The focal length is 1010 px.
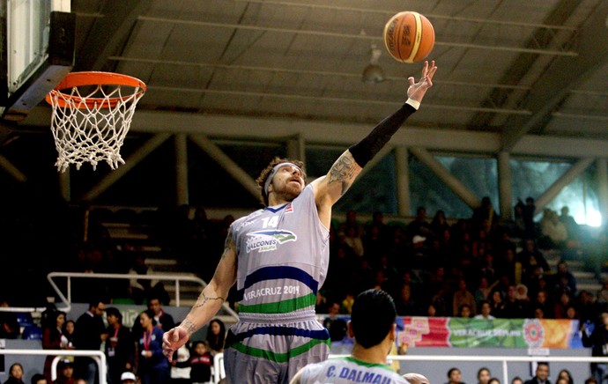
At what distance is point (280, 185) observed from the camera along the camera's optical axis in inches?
239

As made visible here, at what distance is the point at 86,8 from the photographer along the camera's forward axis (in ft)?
59.4

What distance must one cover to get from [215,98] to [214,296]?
16.2 meters

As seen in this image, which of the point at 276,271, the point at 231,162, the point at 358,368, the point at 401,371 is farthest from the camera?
the point at 231,162

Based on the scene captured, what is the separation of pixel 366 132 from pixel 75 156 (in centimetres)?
1528

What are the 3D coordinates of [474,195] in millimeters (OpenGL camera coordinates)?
(4068, -95, -24203)

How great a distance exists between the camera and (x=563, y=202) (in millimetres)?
25297

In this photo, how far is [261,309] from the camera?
18.4 ft

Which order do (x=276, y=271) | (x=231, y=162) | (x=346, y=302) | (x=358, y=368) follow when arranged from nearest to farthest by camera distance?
(x=358, y=368)
(x=276, y=271)
(x=346, y=302)
(x=231, y=162)

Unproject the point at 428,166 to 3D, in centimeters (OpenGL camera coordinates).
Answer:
(294, 59, -2389)

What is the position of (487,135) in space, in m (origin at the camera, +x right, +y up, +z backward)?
(4.40, 1.36, -24.28)

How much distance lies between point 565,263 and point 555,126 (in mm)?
4992

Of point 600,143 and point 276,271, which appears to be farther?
point 600,143

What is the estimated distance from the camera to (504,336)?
667 inches

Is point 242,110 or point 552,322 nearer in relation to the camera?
point 552,322

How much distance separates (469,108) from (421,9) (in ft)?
12.3

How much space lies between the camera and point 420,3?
1930 cm

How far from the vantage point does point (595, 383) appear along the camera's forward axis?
13.9 m

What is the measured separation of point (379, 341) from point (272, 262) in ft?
5.28

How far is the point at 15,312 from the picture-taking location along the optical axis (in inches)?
573

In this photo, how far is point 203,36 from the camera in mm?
19703

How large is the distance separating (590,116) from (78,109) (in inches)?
700

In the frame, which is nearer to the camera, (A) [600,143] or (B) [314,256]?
(B) [314,256]
